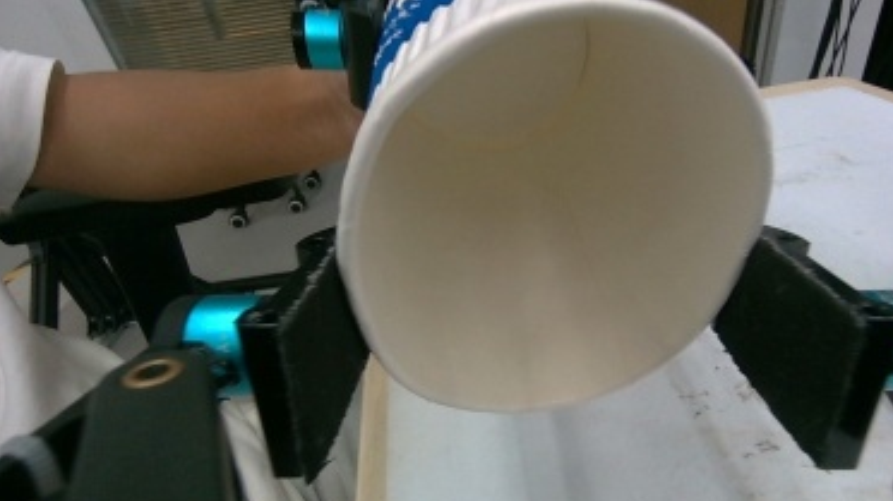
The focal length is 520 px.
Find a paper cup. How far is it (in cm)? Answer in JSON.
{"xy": [555, 195], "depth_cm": 14.2}
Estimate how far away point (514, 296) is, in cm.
12.5
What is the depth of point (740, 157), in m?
0.090
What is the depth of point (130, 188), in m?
0.345
